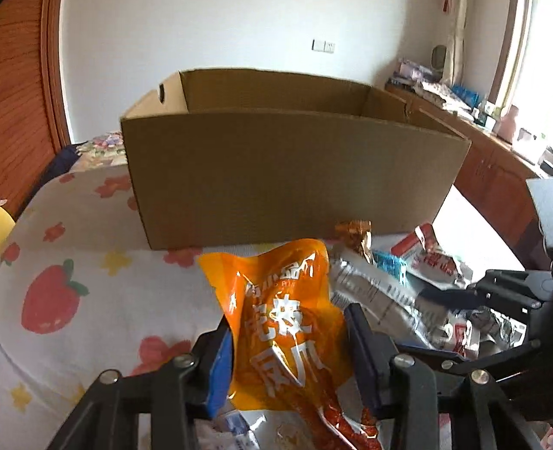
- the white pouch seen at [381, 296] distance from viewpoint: 17.2cm
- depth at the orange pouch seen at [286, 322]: 9.8cm
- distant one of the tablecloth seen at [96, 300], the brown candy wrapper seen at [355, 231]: the brown candy wrapper
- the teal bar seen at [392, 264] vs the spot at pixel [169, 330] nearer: the spot at pixel [169, 330]
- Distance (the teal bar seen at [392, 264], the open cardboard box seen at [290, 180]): 11.0cm
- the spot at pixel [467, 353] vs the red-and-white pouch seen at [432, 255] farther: the red-and-white pouch seen at [432, 255]
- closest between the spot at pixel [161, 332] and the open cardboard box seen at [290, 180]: the spot at pixel [161, 332]
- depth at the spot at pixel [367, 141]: 17.8cm
